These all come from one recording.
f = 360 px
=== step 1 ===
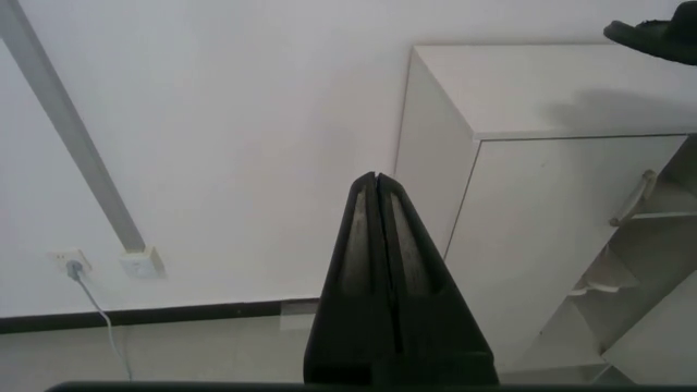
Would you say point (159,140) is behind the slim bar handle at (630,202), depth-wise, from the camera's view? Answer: Yes.
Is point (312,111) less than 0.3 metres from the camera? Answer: No.
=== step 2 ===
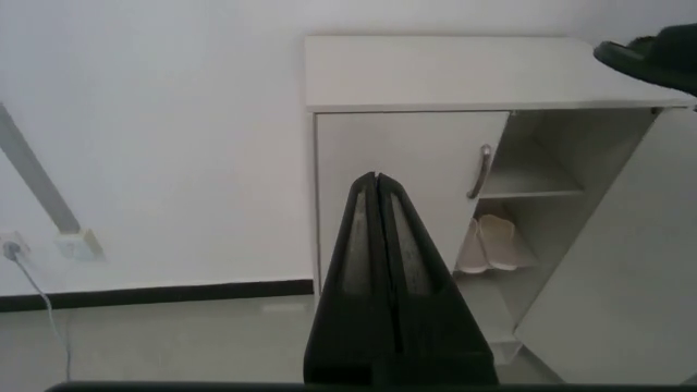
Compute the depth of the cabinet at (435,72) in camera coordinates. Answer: 0.479 metres.
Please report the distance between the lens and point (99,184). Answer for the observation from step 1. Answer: 0.656 metres.
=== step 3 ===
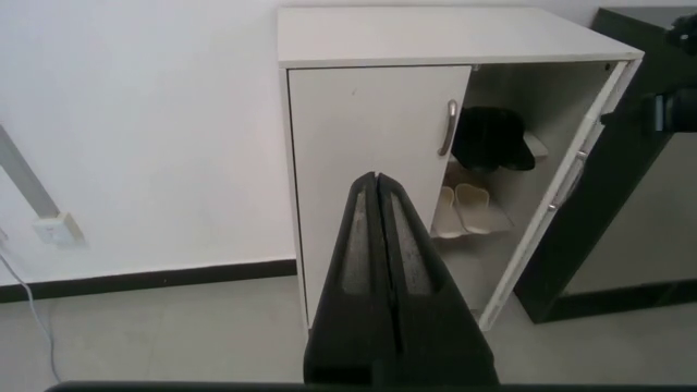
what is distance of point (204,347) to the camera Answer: 0.926 metres.
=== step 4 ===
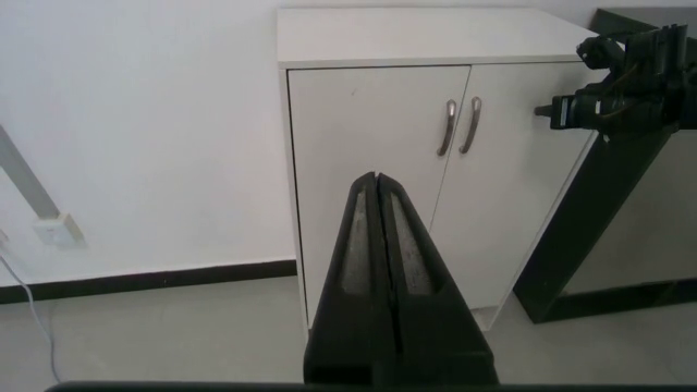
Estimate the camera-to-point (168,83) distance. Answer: 0.684 metres.
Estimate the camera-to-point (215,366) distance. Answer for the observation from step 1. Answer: 0.913 metres.
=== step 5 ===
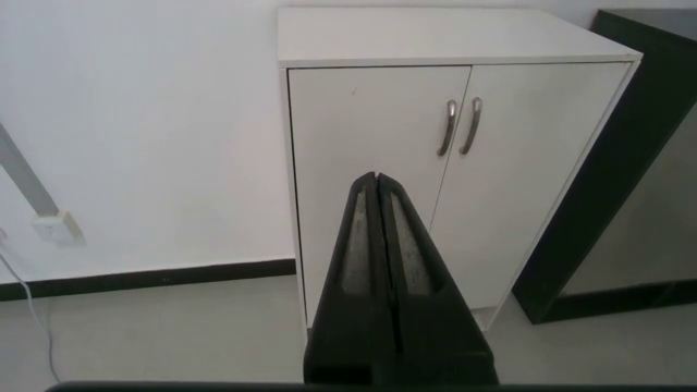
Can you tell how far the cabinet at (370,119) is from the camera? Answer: 0.479 metres.
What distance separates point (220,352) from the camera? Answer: 0.920 metres.
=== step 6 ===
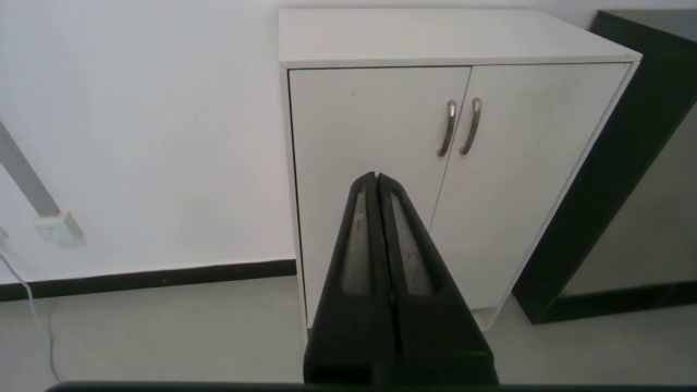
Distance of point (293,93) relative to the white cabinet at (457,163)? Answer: 0.285 metres.
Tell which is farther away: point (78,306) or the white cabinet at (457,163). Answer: Point (78,306).
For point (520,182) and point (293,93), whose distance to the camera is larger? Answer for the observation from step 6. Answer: Point (520,182).
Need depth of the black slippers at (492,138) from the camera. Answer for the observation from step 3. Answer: 0.664 metres.
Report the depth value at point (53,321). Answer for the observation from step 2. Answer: 0.986 metres.
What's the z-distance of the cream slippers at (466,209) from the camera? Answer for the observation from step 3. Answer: 0.830 metres.
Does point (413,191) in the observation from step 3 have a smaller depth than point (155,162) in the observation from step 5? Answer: Yes.
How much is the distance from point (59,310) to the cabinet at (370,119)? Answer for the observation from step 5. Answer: 1.055 metres.
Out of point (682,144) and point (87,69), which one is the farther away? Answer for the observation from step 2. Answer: Point (87,69).
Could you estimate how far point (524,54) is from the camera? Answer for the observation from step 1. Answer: 0.518 metres.
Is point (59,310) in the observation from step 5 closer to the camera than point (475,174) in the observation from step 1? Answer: No.
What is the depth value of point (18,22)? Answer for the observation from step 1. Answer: 0.485 metres.
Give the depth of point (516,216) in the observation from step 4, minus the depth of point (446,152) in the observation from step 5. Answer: 0.130 metres.
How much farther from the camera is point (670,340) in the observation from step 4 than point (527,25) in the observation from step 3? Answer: 0.410 metres.
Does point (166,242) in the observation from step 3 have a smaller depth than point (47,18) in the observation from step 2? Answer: No.
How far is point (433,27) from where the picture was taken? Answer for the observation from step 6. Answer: 0.548 metres.
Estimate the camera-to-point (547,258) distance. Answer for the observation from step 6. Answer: 0.916 metres.
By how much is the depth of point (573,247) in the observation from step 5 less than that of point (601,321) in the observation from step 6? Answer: 0.199 metres.
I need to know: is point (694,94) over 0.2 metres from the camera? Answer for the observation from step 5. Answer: Yes.
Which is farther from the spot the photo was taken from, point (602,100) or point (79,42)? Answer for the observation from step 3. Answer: Point (79,42).
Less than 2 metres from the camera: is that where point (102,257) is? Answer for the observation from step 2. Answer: Yes.
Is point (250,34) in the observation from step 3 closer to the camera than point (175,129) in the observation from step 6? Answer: Yes.
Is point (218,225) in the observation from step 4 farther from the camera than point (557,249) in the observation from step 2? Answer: Yes.
